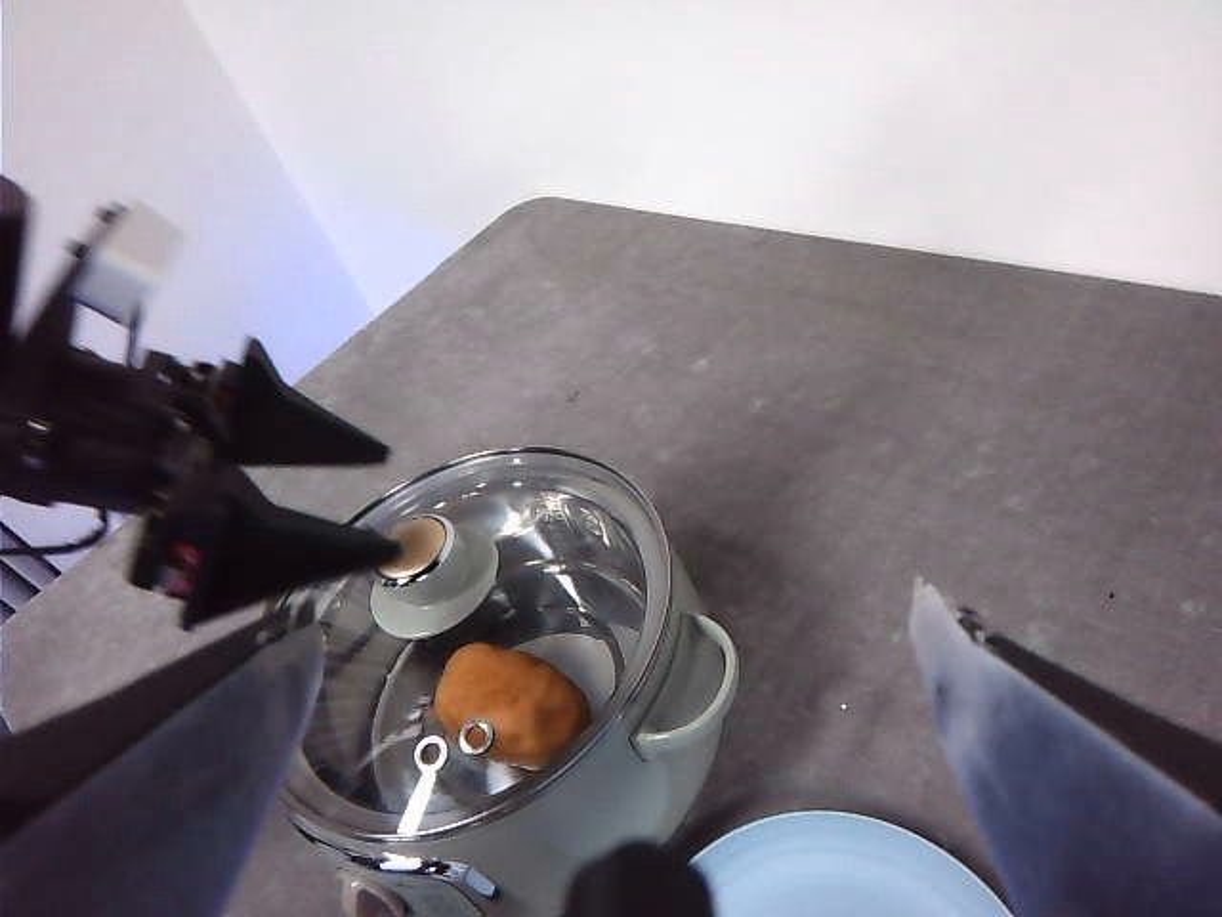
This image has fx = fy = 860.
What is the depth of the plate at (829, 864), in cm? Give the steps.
Real size ≈ 13.0 cm
Edges: (694, 864), (961, 864)
Size in the image = 961 − 694 = 267 px
Depth = focal length × real size ÷ size in the image = 860 × 13.0 ÷ 267 = 41.9 cm
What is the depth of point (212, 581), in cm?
32.5
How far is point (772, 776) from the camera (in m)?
0.489
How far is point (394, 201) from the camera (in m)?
1.328
